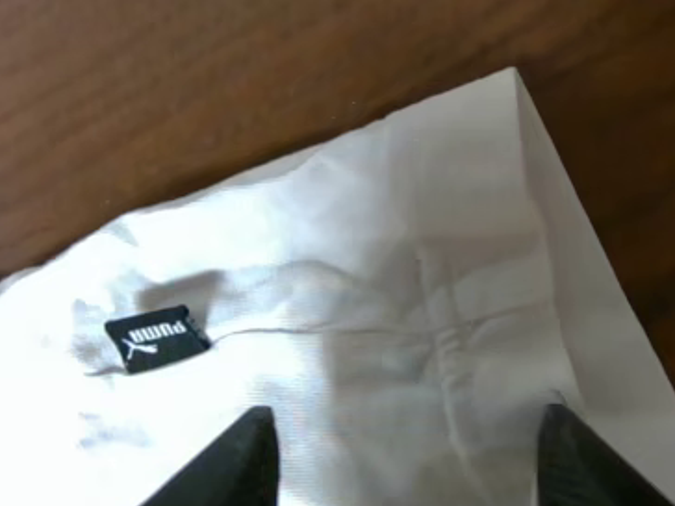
Question: With 0.04 meters more along my pointing direction, would I still be short of the small tag? Reply YES or NO.
Answer: NO.

Question: Check whether the small tag lies right of the TCP. Reply YES or NO.
Answer: NO.

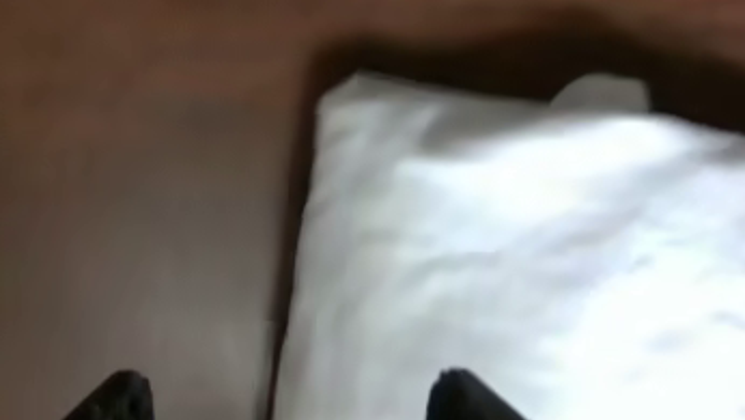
Question: With 0.2 meters more along my pointing direction, would I still be short of the shirt at pixel (x=634, y=306)? Reply YES or NO.
Answer: NO.

Question: Check whether the shirt at pixel (x=634, y=306) lies right of the TCP. Reply YES or NO.
Answer: YES.

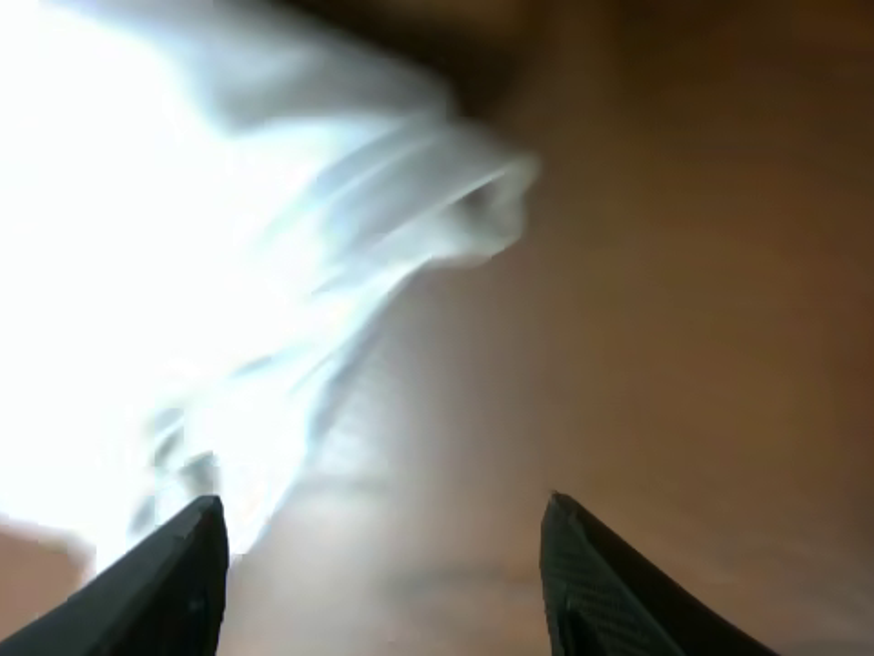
Question: With 0.2 meters more along my pointing direction, would I still be short of the shirt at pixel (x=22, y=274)? Reply YES or NO.
Answer: NO.

Question: Check whether the shirt lies right of the TCP. Reply YES or NO.
Answer: NO.

